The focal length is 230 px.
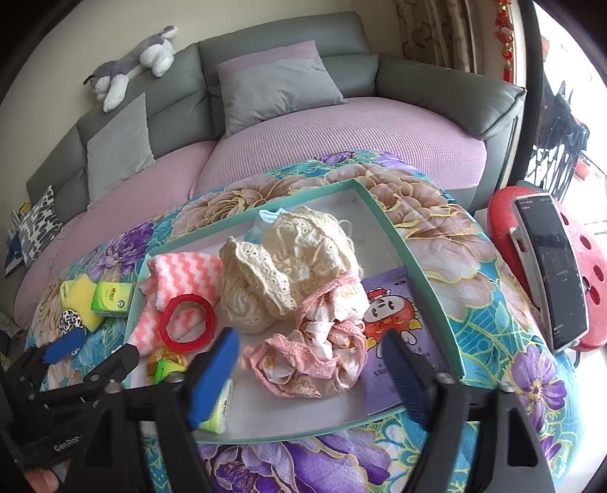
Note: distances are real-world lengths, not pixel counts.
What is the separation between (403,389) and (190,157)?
2.679 feet

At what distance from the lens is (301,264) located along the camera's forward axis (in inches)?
6.48

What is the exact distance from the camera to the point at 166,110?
69.4 centimetres

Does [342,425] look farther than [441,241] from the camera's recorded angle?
No

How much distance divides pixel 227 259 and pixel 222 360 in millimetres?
112

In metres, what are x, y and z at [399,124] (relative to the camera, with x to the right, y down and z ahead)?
(0.226, -0.353, 0.462)

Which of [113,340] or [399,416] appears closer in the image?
[399,416]

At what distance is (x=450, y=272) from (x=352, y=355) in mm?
112

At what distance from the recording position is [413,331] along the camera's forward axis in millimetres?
146

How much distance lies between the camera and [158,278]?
0.20m

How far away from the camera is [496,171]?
0.53 m

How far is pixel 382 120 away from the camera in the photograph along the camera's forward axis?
1.575 ft

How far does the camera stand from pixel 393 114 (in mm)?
502

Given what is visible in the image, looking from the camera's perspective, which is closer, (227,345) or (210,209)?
(227,345)

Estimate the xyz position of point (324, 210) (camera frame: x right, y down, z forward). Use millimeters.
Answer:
(20, -66, 261)

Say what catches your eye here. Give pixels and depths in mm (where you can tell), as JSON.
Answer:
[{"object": "phone", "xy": [550, 266]}, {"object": "plush dog", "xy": [129, 65]}, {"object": "red stool", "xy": [584, 273]}, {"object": "teal-rimmed white tray", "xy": [377, 245], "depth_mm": 213}, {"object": "purple wipes pack", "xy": [395, 326]}]

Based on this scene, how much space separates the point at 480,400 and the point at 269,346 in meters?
0.12

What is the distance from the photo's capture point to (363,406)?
13.6 cm
